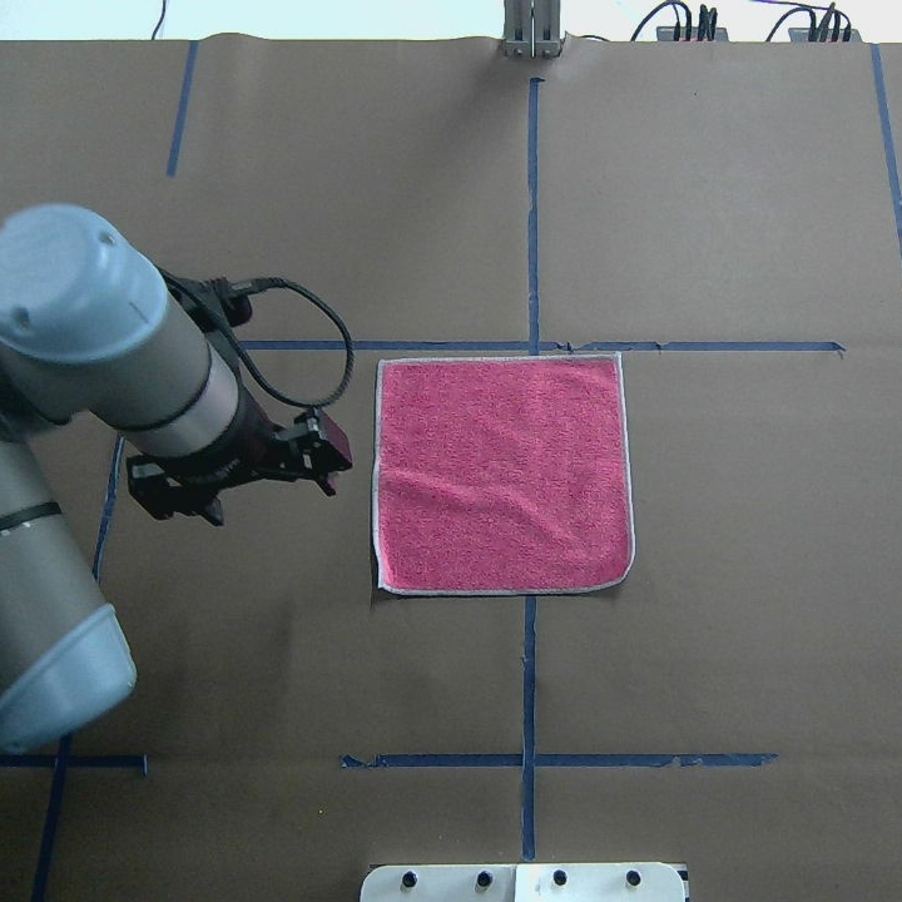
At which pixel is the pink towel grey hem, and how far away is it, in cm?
(494, 475), 84.4 cm
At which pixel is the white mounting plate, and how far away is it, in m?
(601, 882), 0.710 m
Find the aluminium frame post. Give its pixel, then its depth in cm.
(531, 29), 99.2 cm
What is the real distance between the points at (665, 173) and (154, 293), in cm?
66.1
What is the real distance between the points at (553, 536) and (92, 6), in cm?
100.5
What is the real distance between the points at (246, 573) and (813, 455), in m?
0.553
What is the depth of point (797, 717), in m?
0.769
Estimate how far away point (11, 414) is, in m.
0.442
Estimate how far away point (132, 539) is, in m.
0.821
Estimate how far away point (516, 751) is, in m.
0.758
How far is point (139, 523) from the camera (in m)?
0.827
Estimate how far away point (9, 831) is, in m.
0.733
